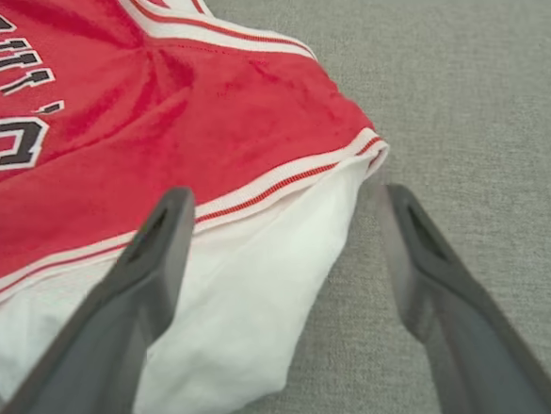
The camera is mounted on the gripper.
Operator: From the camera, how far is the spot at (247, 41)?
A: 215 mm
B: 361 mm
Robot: A: 215 mm
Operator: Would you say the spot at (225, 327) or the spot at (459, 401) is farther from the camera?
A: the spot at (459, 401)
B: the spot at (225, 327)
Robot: B: the spot at (225, 327)
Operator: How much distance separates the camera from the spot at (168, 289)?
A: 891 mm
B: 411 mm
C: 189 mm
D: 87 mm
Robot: D: 87 mm
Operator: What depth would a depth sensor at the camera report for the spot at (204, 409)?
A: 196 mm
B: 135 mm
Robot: B: 135 mm
